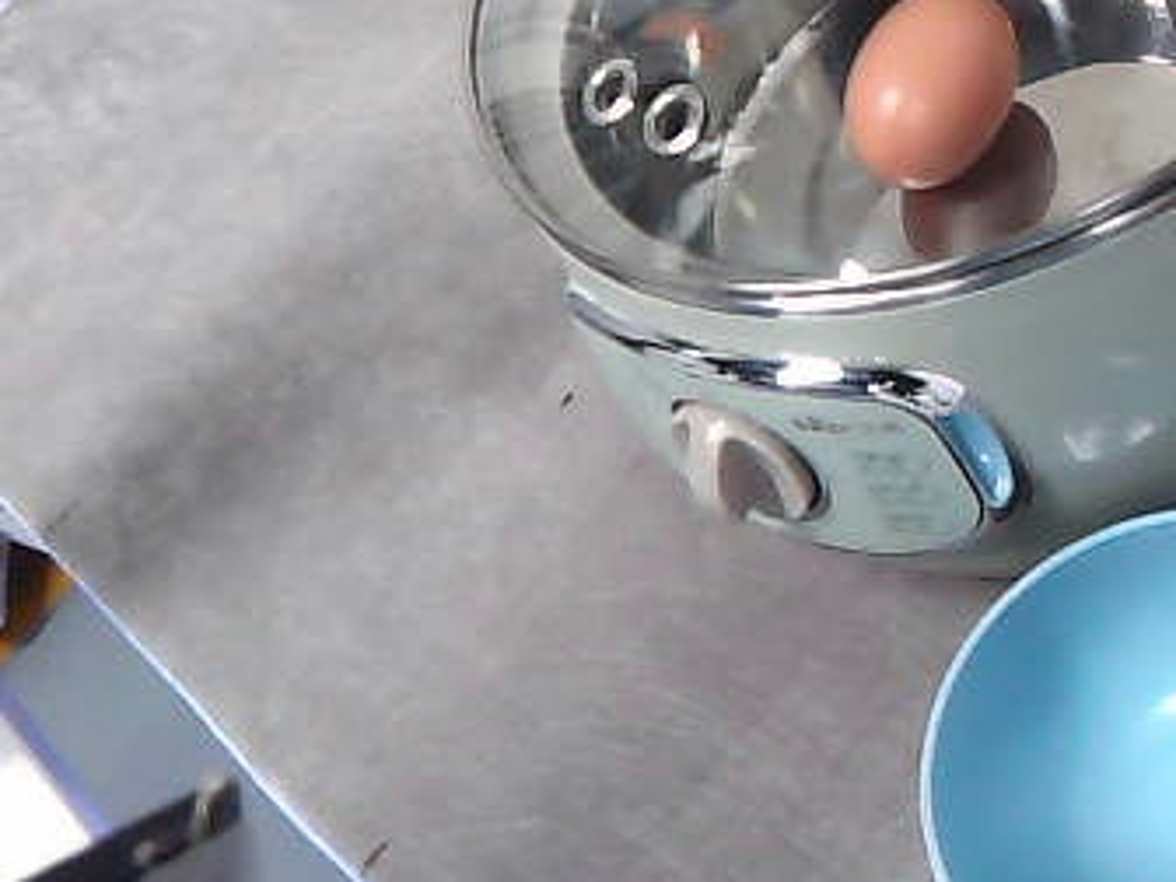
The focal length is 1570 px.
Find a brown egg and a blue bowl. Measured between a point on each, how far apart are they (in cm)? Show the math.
Brown egg: pixel (936, 68), depth ≈ 40.6 cm
Blue bowl: pixel (1146, 715), depth ≈ 37.4 cm
Difference in the image plane ≈ 17.0 cm
Depth difference = 40.6 − 37.4 = 3.2 cm
Distance = √(difference in the image plane² + depth difference²) = √(17.0² + 3.2²) = 17.3 cm
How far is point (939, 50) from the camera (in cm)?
40.7
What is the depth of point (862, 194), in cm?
46.1
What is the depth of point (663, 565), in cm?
47.2
